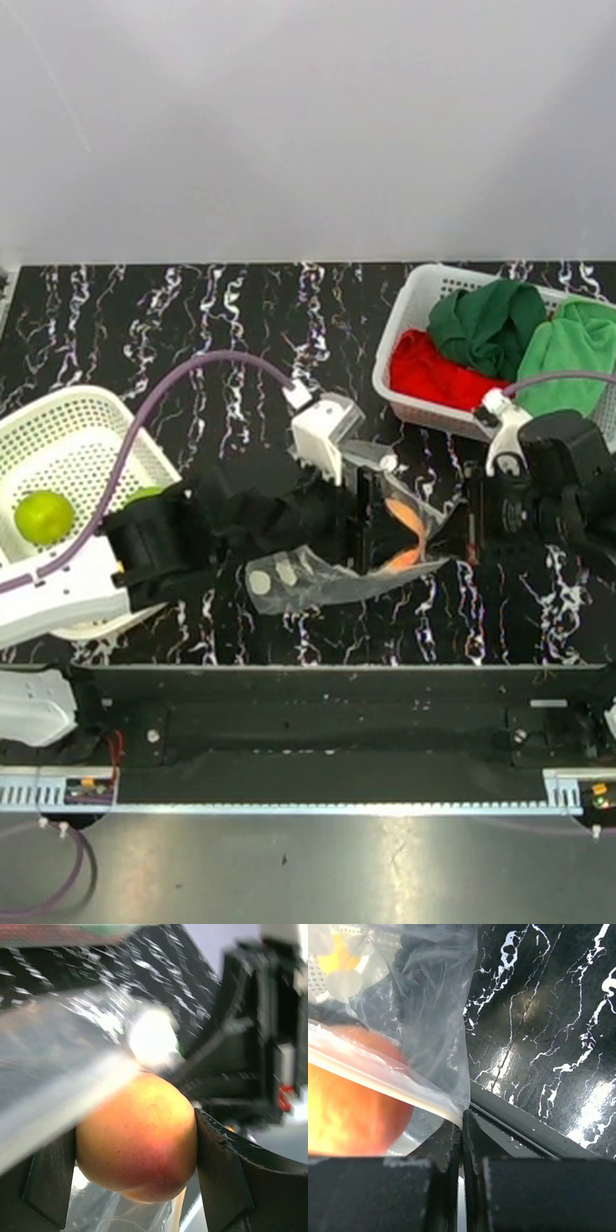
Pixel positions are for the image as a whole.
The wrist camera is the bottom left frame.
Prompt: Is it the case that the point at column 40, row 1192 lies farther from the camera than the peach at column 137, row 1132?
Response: No.

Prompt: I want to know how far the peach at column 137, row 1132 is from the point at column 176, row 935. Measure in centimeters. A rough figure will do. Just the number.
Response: 58

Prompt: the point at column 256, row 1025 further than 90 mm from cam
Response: Yes.

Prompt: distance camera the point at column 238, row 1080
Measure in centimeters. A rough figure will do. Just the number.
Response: 19

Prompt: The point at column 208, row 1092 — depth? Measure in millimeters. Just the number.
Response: 200

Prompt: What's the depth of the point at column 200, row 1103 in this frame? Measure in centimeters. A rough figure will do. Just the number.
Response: 21

